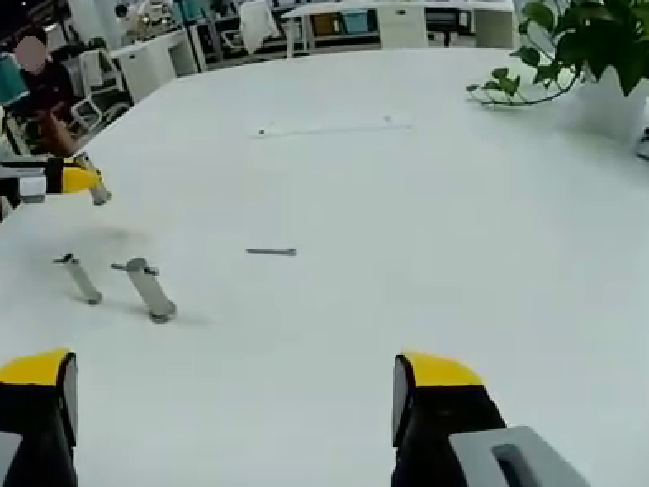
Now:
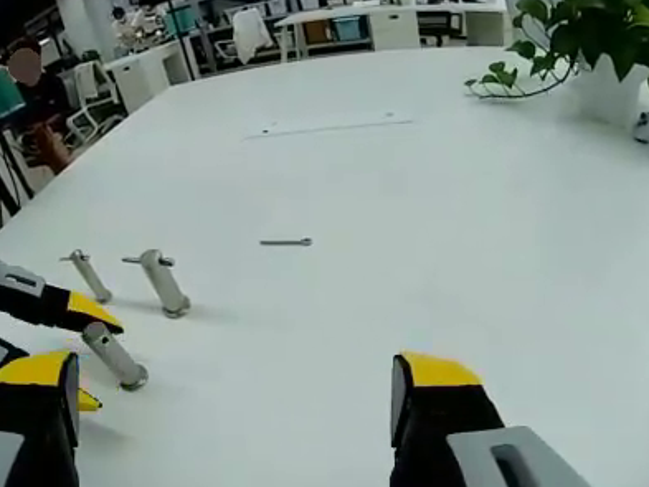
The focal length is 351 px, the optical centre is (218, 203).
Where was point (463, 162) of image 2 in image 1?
[459, 173]
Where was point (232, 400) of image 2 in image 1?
[211, 406]
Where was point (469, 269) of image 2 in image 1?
[454, 288]
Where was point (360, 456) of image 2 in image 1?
[328, 468]
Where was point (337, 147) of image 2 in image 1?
[333, 152]
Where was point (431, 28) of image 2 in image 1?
[440, 25]
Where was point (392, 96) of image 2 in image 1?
[392, 98]
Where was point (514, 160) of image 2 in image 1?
[511, 173]
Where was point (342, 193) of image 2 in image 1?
[334, 201]
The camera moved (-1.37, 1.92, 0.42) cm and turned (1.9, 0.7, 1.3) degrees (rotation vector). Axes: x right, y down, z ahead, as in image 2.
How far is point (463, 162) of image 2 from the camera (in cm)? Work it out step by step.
In image 1: (459, 173)
Lens distortion: too large to triangulate
Estimated depth ~ 36.2 cm
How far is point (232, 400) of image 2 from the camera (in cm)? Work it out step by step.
In image 1: (211, 406)
Lens distortion: too large to triangulate
Estimated depth ~ 21.7 cm
